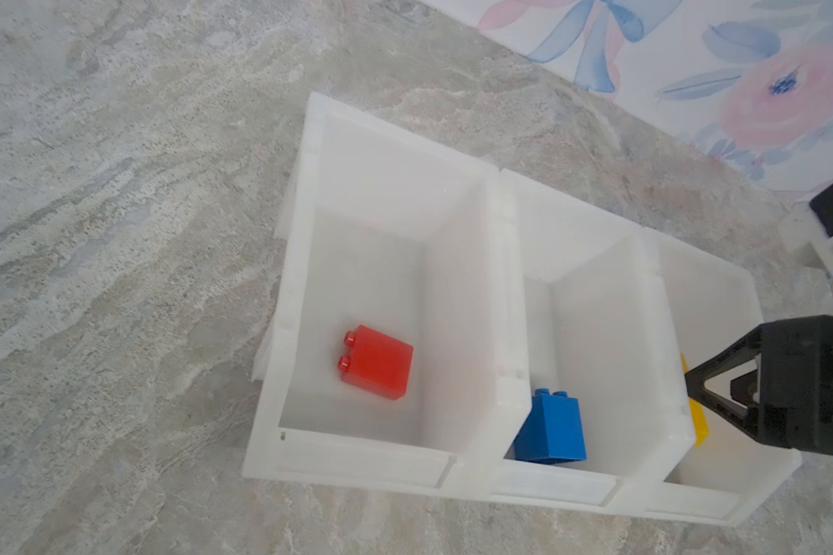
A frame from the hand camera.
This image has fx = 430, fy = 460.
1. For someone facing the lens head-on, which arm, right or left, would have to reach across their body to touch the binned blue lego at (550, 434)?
right
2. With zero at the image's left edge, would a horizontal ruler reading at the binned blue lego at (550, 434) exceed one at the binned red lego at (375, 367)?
yes
